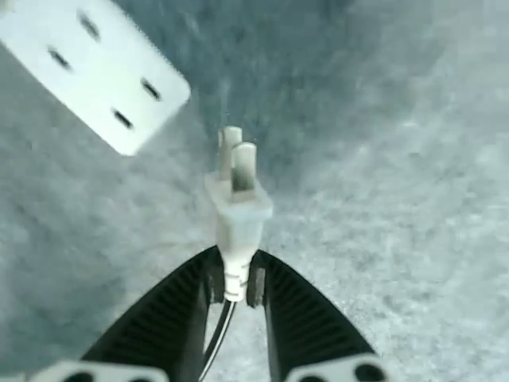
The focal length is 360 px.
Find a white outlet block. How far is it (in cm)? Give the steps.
Pixel: (83, 49)
Edges: (52, 92), (127, 17)
Size in pixels = sqrt((127 - 52)^2 + (92 - 17)^2) = 106 px
True size ≈ 2.9 cm
Distance from the camera = focal length * true size / size in pixels = 360 * 2.9 / 106 = 9.8 cm
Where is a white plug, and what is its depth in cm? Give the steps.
Pixel: (242, 203)
Edges: (217, 216), (272, 207)
Size in pixels = sqrt((272 - 217)^2 + (216 - 207)^2) = 56 px
True size ≈ 1.6 cm
Distance from the camera = focal length * true size / size in pixels = 360 * 1.6 / 56 = 10.3 cm
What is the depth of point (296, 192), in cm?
14.0
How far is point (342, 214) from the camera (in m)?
0.146
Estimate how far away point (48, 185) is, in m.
0.133
